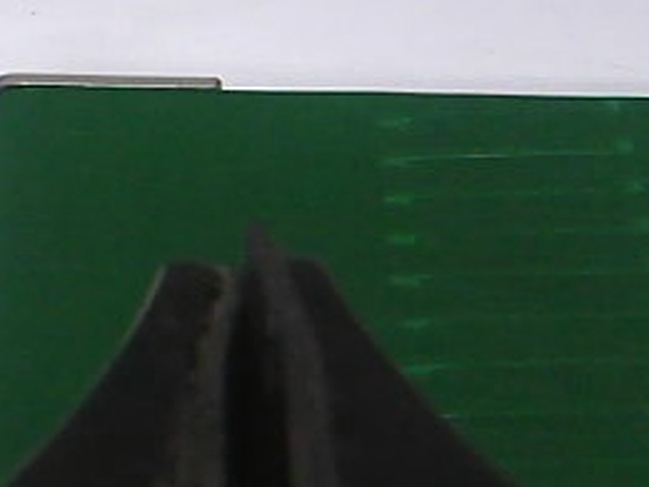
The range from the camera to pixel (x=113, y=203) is 377 mm.
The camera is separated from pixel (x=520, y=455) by 336 mm.
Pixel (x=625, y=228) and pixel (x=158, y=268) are 141 mm apart.
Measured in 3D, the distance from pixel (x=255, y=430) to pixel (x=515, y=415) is 241 mm.
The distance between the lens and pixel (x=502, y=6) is 535 mm.
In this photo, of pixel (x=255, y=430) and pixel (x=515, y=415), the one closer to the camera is pixel (x=255, y=430).
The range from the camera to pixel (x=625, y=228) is 381 mm.
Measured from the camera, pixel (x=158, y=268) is 365 mm away.
